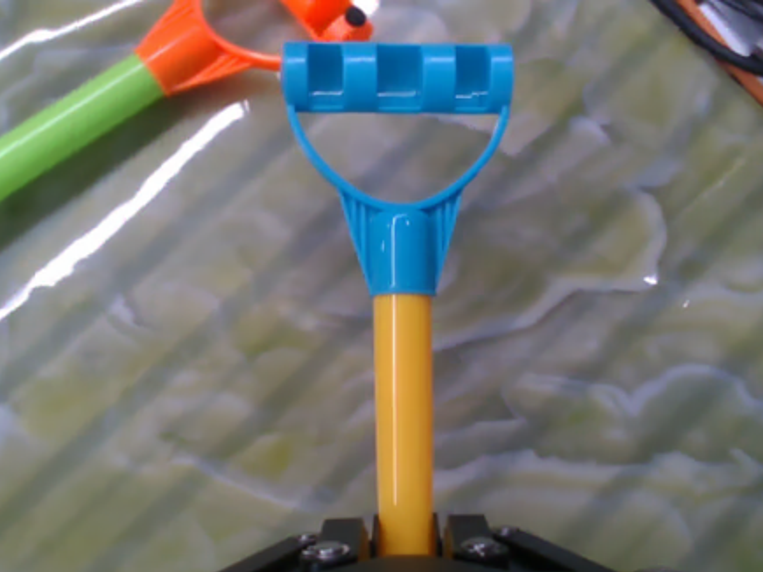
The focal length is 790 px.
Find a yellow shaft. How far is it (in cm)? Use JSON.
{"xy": [404, 330], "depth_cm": 16.0}
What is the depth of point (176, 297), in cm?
32.3
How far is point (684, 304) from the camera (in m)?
0.329
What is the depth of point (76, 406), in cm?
31.5
